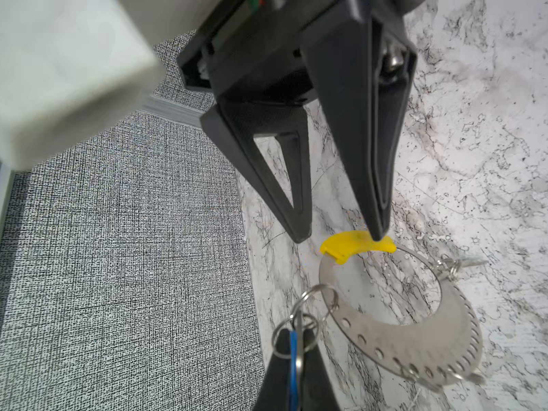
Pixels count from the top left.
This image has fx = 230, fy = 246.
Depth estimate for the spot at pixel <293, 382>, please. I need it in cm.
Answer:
It's 6.7 centimetres away.
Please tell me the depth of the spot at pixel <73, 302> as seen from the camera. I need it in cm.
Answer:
About 46.6 centimetres.
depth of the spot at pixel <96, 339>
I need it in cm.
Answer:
Looks like 45.9 centimetres.
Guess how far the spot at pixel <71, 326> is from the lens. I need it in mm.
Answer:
450 millimetres from the camera.
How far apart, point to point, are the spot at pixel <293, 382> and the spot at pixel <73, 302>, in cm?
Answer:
I get 56.5 centimetres.
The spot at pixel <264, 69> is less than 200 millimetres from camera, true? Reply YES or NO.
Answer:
YES
